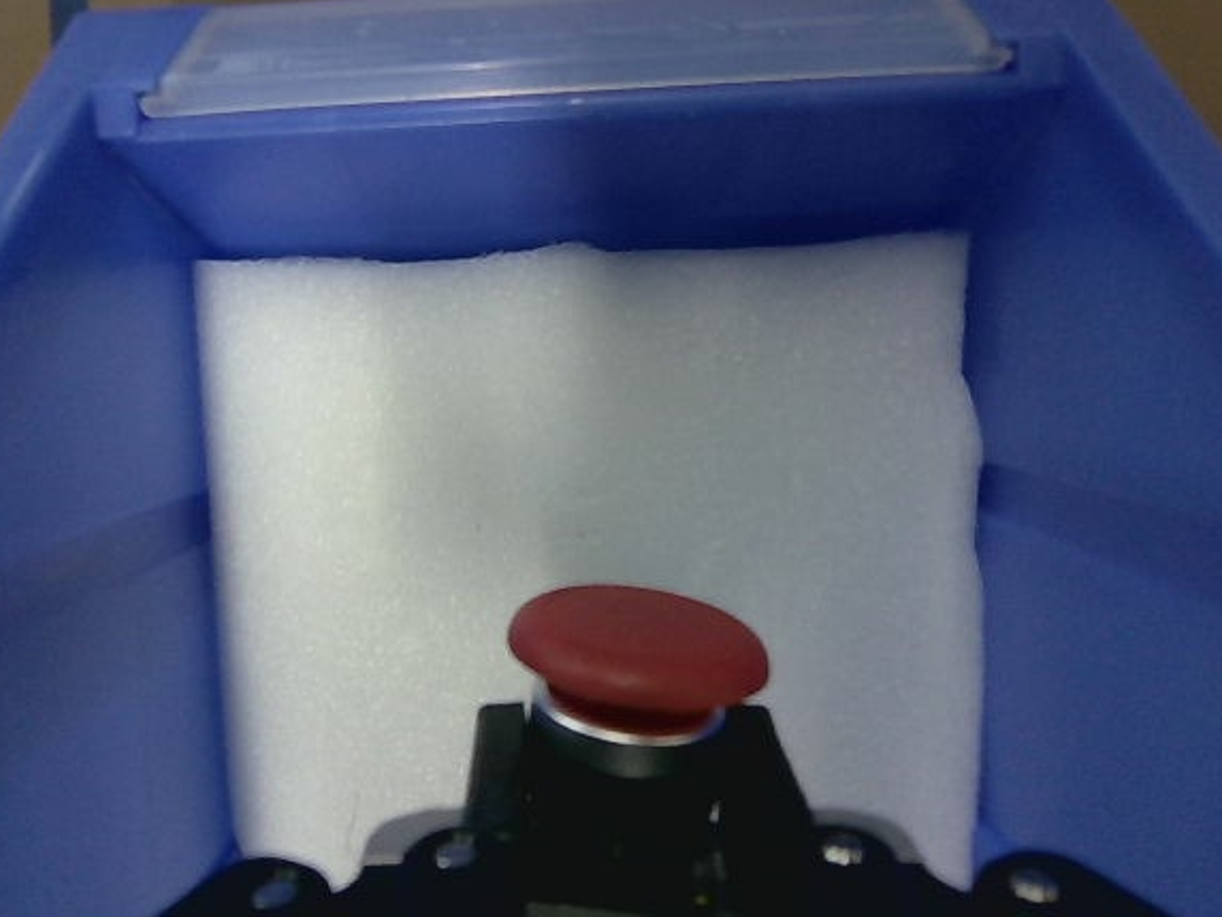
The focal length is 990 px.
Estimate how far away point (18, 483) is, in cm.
17.3
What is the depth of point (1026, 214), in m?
0.196
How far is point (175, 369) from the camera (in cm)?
21.4
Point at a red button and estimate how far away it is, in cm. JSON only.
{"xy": [632, 660], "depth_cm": 14.0}
